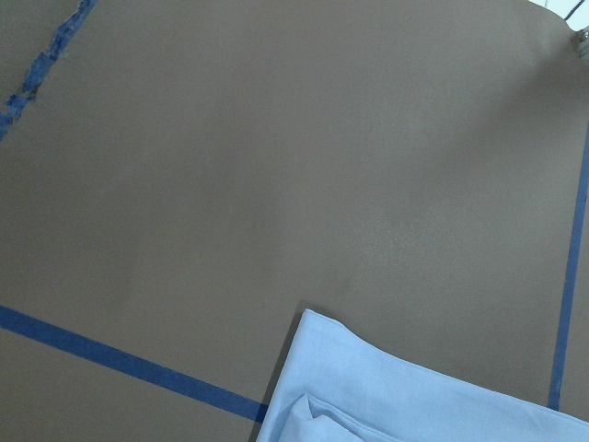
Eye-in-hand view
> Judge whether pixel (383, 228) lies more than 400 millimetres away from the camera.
No
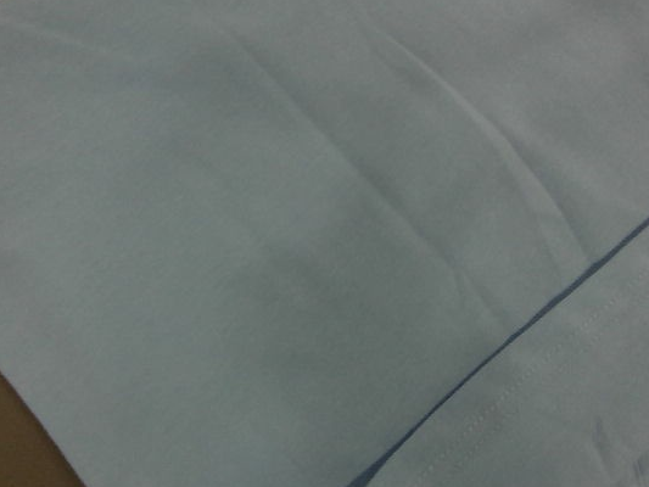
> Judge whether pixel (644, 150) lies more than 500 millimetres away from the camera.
No
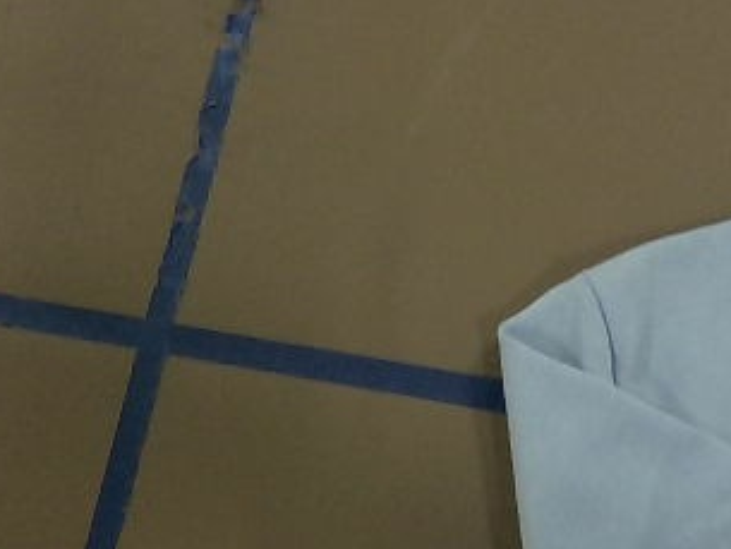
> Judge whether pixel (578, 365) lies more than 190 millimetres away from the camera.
Yes
